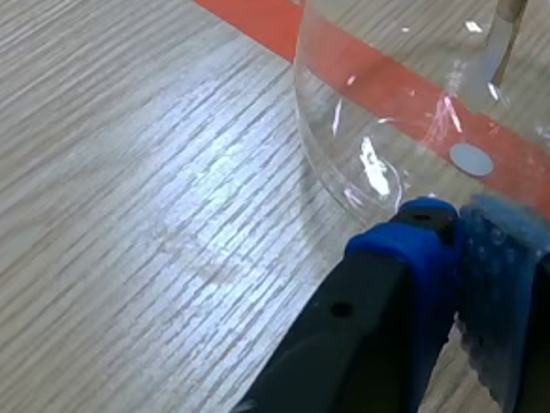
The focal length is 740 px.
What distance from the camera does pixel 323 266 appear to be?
0.591ft

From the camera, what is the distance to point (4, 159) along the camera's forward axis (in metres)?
0.199

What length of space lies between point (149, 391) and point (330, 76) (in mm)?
97

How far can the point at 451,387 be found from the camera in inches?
6.40

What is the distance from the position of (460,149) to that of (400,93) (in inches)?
0.97

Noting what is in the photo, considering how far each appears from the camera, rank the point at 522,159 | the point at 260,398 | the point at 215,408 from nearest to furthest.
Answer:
1. the point at 260,398
2. the point at 215,408
3. the point at 522,159

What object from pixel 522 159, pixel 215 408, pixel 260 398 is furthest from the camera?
pixel 522 159

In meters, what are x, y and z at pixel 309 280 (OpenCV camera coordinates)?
(0.009, 0.018, 0.178)

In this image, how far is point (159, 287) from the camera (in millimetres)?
179

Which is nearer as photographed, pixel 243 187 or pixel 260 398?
pixel 260 398

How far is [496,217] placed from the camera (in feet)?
0.361

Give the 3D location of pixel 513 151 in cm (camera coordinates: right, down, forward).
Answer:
(6.3, -1.4, 18.9)

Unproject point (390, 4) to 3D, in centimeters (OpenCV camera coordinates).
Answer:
(3.6, -6.2, 22.3)

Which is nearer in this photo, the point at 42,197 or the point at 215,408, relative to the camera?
the point at 215,408

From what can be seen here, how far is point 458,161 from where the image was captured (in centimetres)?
18.6

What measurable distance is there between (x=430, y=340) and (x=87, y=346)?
0.088 meters

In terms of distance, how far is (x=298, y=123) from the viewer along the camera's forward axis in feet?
0.667

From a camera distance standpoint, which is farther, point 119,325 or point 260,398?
point 119,325

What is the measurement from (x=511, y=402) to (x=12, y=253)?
12.4cm

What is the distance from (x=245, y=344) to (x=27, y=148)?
0.078 meters

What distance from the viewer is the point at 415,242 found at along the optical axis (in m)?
0.108

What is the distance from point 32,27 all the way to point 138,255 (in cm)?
8.3

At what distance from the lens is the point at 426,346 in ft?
0.367
